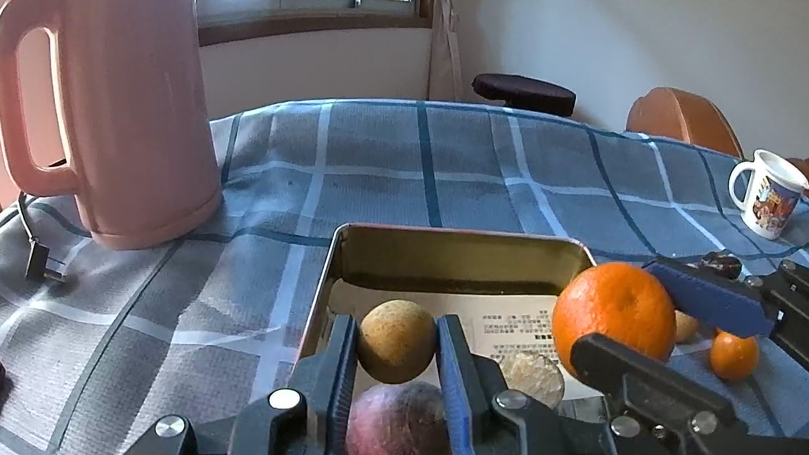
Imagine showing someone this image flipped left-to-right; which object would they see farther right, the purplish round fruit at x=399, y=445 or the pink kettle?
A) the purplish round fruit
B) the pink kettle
B
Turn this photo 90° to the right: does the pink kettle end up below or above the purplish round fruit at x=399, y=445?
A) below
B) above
B
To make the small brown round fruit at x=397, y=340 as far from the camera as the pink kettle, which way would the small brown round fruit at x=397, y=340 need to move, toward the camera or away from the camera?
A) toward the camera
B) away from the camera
B
